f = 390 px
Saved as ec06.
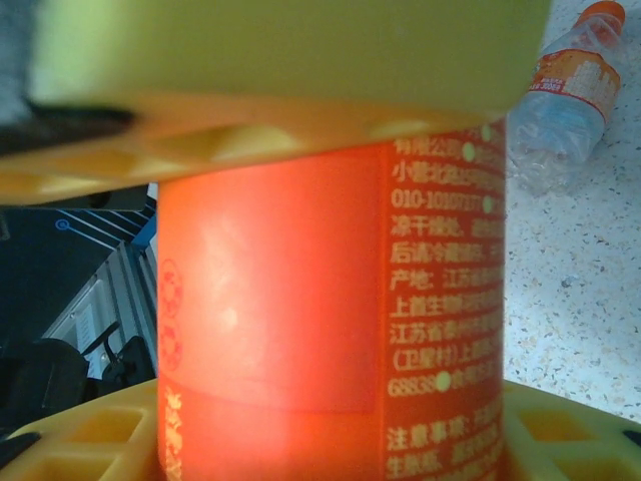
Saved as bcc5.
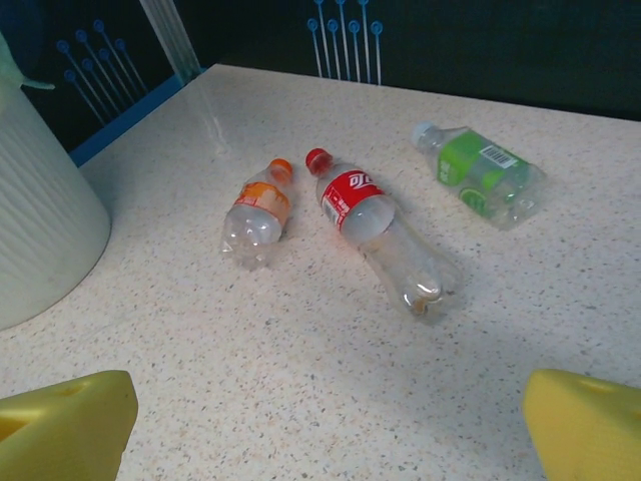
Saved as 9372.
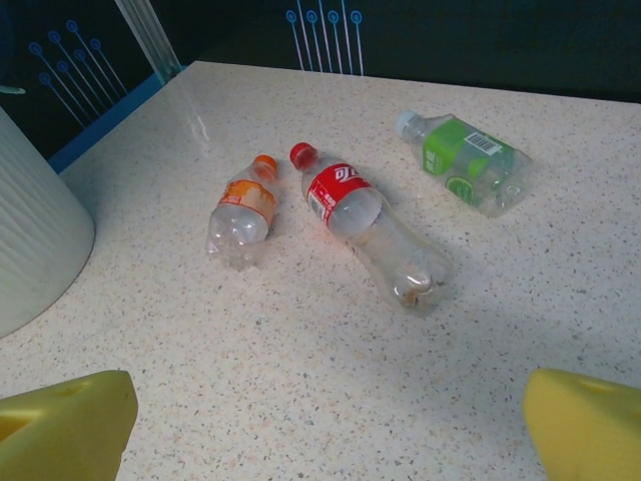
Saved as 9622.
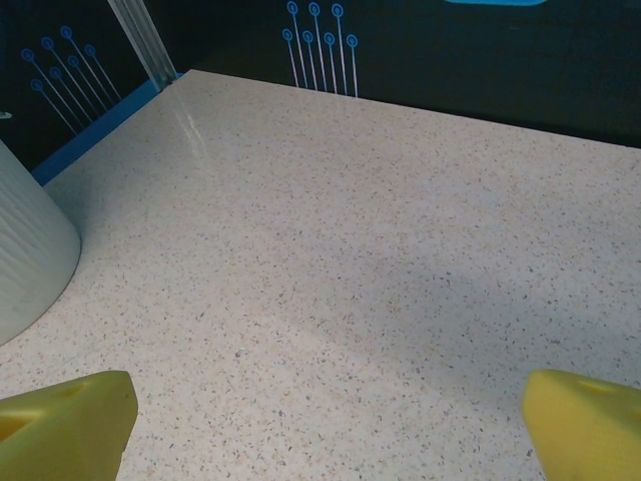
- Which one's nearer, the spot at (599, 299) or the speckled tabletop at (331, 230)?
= spot at (599, 299)
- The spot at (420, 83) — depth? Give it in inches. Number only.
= 21.4
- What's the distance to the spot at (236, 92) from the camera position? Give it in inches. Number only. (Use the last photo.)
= 26.7
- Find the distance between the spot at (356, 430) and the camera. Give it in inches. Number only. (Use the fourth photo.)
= 12.4
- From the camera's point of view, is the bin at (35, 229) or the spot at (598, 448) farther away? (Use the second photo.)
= bin at (35, 229)
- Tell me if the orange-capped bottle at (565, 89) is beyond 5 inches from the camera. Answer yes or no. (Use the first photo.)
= Yes.
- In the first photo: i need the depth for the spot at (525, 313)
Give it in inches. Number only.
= 9.8
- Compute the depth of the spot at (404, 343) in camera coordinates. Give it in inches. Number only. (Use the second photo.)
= 13.3
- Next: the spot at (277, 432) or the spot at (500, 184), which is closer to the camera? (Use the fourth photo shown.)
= spot at (277, 432)
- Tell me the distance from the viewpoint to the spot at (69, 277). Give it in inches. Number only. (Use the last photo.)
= 18.3
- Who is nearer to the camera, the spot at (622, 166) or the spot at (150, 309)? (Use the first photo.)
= spot at (622, 166)
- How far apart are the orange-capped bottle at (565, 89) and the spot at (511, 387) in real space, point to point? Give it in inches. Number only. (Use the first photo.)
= 9.2
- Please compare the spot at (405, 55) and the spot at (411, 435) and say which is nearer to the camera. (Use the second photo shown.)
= spot at (411, 435)
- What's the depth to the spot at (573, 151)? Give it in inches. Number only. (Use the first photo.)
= 9.1
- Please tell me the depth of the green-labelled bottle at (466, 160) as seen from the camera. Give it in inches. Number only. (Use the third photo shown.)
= 14.7
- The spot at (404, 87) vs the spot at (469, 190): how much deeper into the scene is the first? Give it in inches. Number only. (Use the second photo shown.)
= 8.1
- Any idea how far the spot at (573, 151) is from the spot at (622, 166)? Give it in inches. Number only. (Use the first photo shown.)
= 2.1
